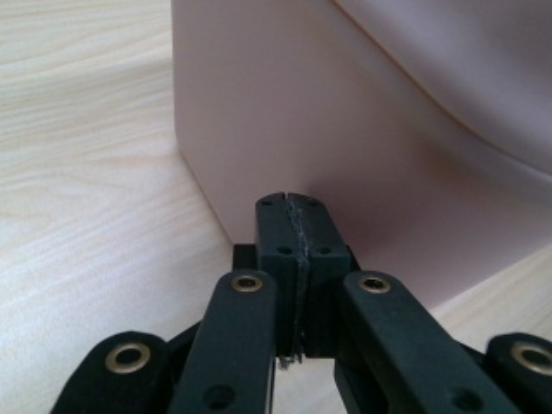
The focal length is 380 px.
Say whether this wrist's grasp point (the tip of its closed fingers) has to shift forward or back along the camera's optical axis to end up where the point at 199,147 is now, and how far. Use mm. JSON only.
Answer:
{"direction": "forward", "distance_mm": 60}

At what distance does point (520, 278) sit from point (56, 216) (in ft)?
0.79

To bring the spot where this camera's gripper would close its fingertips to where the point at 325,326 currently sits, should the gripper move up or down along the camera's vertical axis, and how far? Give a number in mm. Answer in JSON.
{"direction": "down", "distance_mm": 19}

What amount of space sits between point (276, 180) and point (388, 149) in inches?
1.86

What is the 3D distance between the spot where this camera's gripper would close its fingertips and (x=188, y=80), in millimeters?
86

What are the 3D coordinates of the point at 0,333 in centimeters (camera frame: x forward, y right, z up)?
(13.8, -10.6, -4.9)

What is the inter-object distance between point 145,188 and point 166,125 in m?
0.05

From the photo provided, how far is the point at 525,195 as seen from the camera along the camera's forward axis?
64 mm

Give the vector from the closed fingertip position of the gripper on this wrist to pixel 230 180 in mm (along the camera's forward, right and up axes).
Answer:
(45, -23, 19)

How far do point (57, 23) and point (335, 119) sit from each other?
25.9 cm

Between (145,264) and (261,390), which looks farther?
(145,264)

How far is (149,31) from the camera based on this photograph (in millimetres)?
264

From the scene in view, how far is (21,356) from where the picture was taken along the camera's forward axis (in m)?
0.14

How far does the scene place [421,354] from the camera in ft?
0.19

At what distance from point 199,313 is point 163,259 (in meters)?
0.03

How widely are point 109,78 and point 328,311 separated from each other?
0.21 meters

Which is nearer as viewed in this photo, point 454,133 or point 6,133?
point 454,133

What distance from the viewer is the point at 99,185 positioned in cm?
18.4

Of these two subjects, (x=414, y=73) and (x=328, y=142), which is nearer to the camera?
(x=414, y=73)

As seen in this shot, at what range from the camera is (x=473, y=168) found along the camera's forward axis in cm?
6.4

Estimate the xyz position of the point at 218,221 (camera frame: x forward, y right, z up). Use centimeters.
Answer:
(18.7, -2.9, -0.7)

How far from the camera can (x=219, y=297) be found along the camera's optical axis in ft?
0.23

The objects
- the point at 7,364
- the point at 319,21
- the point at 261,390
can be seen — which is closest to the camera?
the point at 261,390

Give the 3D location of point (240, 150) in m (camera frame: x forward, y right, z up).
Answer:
(0.135, -0.013, 0.020)

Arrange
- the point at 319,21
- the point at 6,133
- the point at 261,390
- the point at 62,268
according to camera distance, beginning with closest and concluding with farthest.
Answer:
the point at 261,390
the point at 319,21
the point at 62,268
the point at 6,133

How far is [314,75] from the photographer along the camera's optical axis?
8.1 centimetres

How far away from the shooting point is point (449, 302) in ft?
0.62
